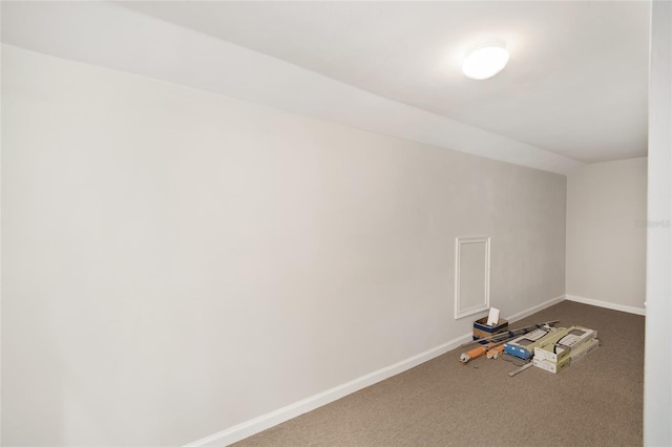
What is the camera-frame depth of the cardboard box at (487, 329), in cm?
332.8
